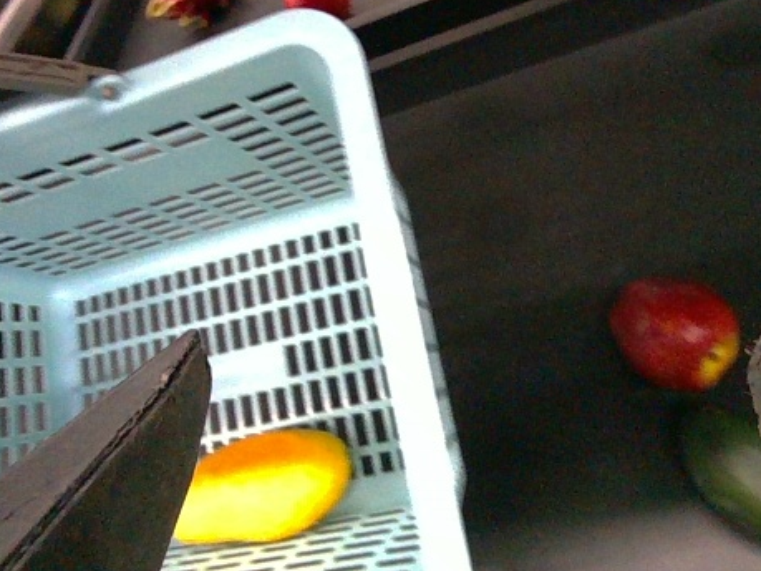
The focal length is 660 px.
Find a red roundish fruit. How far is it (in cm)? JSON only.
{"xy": [677, 332], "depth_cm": 45.4}
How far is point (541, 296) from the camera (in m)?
0.577
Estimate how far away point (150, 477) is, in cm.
8.2
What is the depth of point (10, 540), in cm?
6.1
